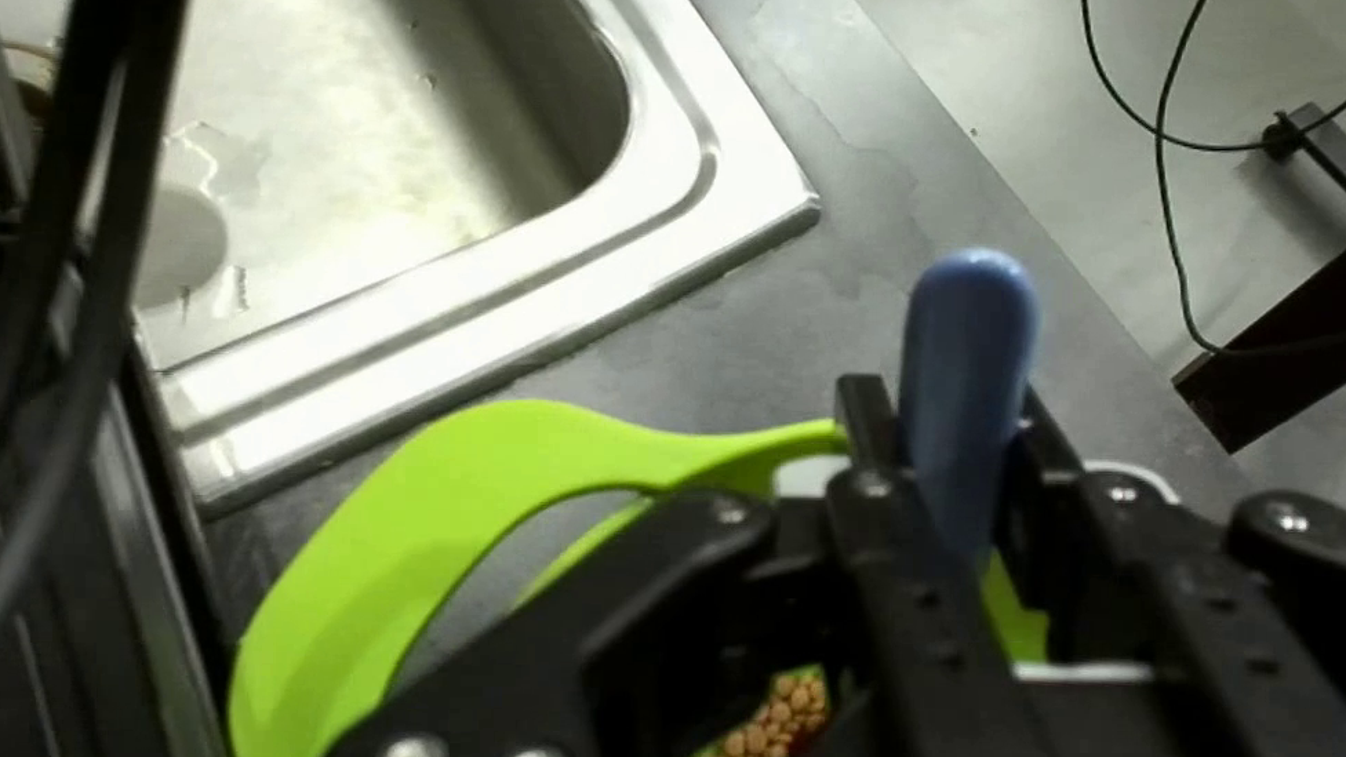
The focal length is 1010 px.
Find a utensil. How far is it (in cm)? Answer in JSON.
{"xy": [970, 330], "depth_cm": 14.5}
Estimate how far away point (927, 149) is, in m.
0.35
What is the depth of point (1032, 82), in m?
1.58
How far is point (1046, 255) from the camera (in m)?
0.33
